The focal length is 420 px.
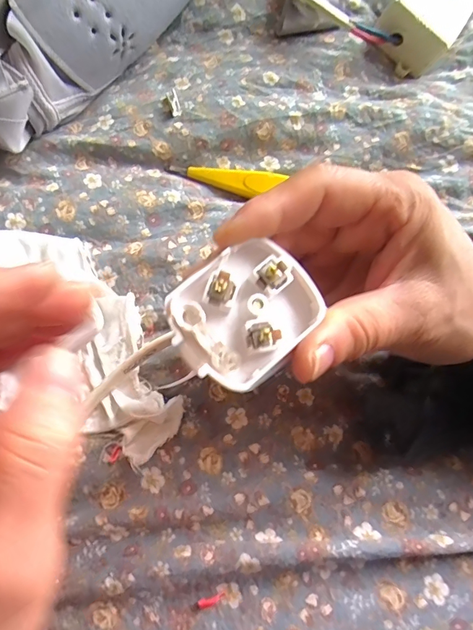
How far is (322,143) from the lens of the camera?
0.286m

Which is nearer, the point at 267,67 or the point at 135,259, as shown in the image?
the point at 135,259

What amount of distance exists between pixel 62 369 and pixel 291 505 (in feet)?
0.443

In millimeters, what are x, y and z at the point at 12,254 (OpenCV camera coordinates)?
(-130, -35, 244)

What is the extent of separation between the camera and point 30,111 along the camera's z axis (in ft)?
0.847

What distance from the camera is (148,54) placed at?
1.024 ft

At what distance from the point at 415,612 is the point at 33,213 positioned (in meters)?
0.296

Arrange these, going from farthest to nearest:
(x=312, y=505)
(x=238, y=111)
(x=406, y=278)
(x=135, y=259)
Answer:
(x=238, y=111) → (x=135, y=259) → (x=312, y=505) → (x=406, y=278)

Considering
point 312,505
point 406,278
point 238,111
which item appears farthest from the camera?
point 238,111

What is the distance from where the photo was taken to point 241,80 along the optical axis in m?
0.291

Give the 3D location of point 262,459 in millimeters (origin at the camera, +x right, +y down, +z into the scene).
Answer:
(13, 74, 216)

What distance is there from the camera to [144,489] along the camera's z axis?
21.2 cm

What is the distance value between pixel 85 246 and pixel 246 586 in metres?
0.204

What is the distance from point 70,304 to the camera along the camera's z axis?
14.0cm

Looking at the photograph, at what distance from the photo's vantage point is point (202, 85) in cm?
29.1

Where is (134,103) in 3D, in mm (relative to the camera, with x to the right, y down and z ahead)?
(-70, -145, 288)

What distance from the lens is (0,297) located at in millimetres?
115

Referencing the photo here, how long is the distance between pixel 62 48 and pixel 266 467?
0.890ft

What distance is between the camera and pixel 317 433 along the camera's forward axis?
0.728 feet

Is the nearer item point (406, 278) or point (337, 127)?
point (406, 278)

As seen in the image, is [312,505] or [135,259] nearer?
[312,505]

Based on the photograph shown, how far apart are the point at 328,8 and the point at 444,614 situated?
0.362 metres

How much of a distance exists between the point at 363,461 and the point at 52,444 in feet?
0.534
